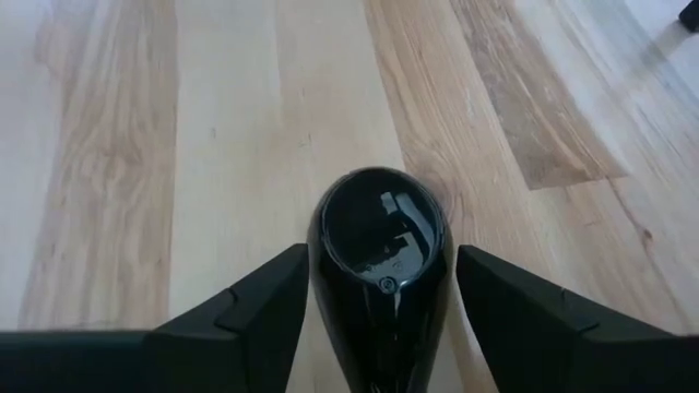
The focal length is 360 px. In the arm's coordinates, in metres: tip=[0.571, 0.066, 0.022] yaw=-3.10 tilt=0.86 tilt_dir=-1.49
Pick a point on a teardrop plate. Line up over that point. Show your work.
Teardrop plate: at (380, 236)
Going straight down, the gripper lands at: (384, 257)
Error right in the image ≈ -0.001 m
Error up in the image ≈ 0.003 m
Image right, in the arm's axes = (cos(yaw), sin(yaw)) = (cos(-3.10), sin(-3.10)) = (-0.999, -0.042)
Image up, in the arm's axes = (-sin(yaw), cos(yaw)) = (0.042, -0.999)
Move = error right × image right + error up × image up = -0.001 × (-0.999, -0.042) + 0.003 × (0.042, -0.999) = (0.001, -0.003) m
New position = tip + move = (0.571, 0.066) + (0.001, -0.003) = (0.572, 0.063) m
Length of the move = √(0.001² + (-0.003)²) = 0.003 m
Lined up to begin with (within 0.02 m)? 0.003 < 0.02, so yes
